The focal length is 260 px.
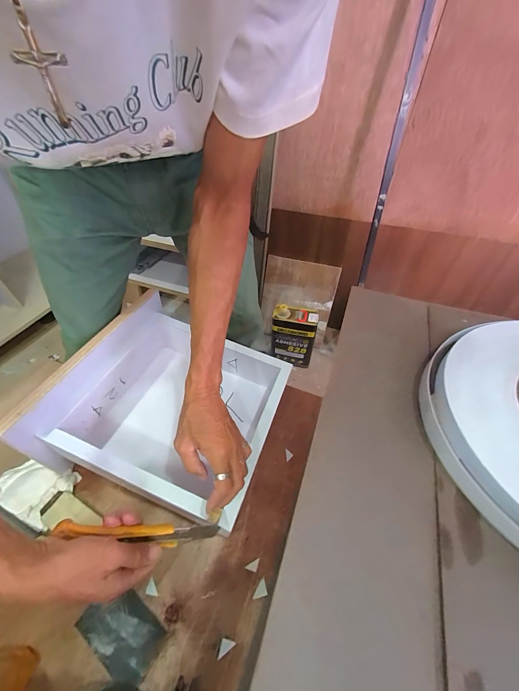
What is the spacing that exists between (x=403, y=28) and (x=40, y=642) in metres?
1.280

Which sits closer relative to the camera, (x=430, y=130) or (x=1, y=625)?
(x=1, y=625)

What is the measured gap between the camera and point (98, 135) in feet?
0.640

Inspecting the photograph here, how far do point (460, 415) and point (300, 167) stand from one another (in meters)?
0.932

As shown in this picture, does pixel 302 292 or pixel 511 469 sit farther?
pixel 302 292

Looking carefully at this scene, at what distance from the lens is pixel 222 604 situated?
383 millimetres

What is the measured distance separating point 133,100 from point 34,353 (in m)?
1.468

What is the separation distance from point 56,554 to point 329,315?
44.69 inches

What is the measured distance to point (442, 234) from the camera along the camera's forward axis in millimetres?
926

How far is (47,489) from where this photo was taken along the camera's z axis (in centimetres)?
48.4

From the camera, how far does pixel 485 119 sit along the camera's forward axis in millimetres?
681

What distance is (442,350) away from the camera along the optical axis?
0.313m

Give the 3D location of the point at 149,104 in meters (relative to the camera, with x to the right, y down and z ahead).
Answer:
(-0.081, -0.178, 0.195)

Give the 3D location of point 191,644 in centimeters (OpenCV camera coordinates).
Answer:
(-9.2, 40.3, 35.6)

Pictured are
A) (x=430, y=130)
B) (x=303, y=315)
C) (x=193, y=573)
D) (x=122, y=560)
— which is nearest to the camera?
(x=122, y=560)

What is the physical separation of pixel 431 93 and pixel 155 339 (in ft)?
2.996

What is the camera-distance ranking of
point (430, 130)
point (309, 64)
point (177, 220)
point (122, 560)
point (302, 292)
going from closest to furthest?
point (309, 64) < point (122, 560) < point (177, 220) < point (430, 130) < point (302, 292)

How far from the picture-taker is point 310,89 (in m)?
0.231

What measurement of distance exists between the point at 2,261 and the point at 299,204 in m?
1.777

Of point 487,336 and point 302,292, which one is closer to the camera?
point 487,336

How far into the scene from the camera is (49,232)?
0.401 meters

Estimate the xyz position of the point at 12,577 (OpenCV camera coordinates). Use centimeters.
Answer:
(-21.2, 19.9, 22.6)

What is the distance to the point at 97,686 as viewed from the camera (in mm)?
340
